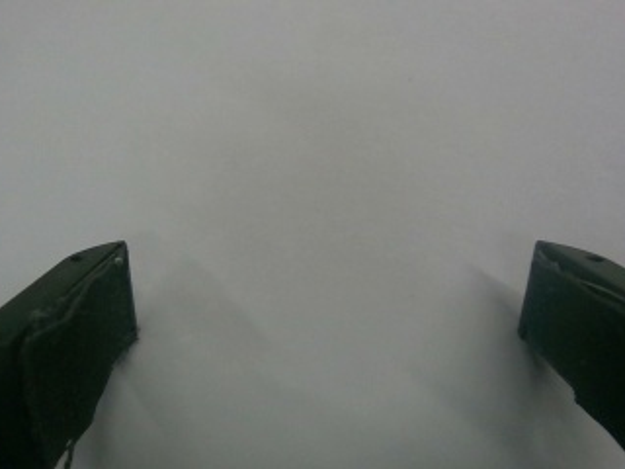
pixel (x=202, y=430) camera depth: 0.089 metres
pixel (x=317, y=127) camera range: 0.127 metres
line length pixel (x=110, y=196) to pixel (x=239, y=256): 0.040 metres
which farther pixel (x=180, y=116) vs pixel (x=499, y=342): pixel (x=180, y=116)
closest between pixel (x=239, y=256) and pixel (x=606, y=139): pixel (x=239, y=256)
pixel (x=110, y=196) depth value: 0.113 metres
